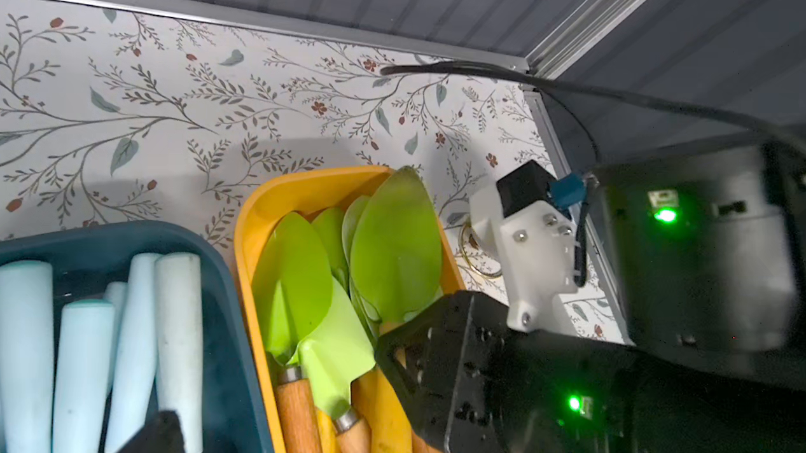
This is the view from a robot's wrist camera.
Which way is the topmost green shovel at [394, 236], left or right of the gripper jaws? Right, judging by the image.
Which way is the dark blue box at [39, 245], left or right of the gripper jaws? Left, judging by the image.
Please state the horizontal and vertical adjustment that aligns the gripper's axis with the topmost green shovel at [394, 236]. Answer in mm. You'd move 31 mm right and 78 mm down.
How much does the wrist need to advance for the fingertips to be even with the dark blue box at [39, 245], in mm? It's 128 mm.
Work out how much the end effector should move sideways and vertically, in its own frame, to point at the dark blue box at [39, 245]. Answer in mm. Move 165 mm left and 40 mm down.
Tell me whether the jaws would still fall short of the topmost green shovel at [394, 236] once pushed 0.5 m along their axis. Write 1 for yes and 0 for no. 0
